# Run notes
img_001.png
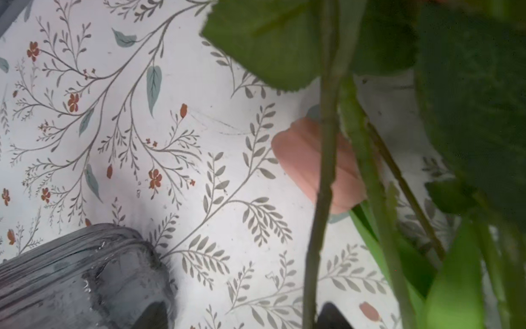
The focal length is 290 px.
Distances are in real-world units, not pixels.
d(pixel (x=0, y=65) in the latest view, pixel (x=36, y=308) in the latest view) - 27 cm.
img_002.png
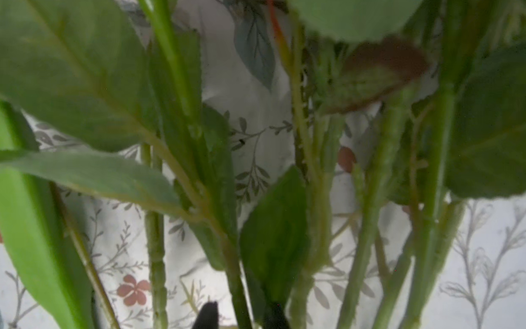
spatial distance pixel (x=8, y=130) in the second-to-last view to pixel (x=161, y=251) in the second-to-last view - 22 cm.
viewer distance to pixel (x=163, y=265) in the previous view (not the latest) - 19 cm.
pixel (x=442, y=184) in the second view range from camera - 9 cm.
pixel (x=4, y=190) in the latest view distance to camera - 9 cm.
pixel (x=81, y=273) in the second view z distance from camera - 11 cm.
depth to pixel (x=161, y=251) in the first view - 20 cm.
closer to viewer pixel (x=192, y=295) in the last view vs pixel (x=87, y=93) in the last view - Pixel (x=87, y=93) in the last view.
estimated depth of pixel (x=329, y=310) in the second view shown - 13 cm.
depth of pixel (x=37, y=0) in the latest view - 6 cm.
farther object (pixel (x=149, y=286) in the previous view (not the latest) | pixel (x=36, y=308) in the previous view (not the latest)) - Pixel (x=149, y=286) in the previous view (not the latest).
